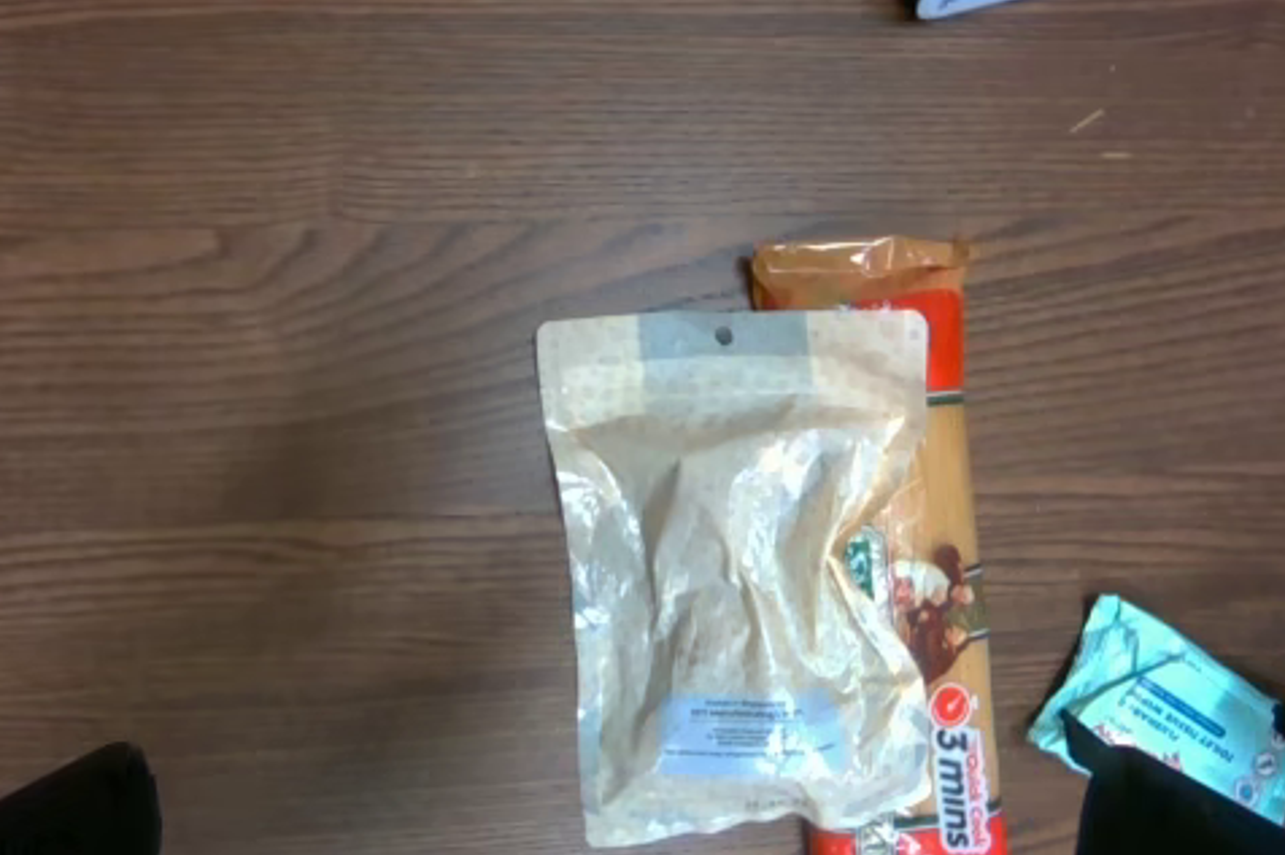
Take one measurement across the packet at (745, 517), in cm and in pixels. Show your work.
Physical size ≈ 21.6 cm
Edges: (728, 315), (772, 815)
Size in pixels = sqrt((772 - 728)^2 + (815 - 315)^2) = 502 px
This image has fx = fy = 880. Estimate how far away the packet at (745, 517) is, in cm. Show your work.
Depth = focal length * physical size / size in pixels = 880 * 21.6 / 502 = 37.9 cm
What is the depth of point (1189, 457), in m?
0.421
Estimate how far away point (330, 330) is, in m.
0.371
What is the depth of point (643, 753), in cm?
37.8
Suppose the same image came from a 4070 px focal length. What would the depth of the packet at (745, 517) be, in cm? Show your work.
Depth = focal length * physical size / size in pixels = 4070 * 21.6 / 502 = 175.1 cm
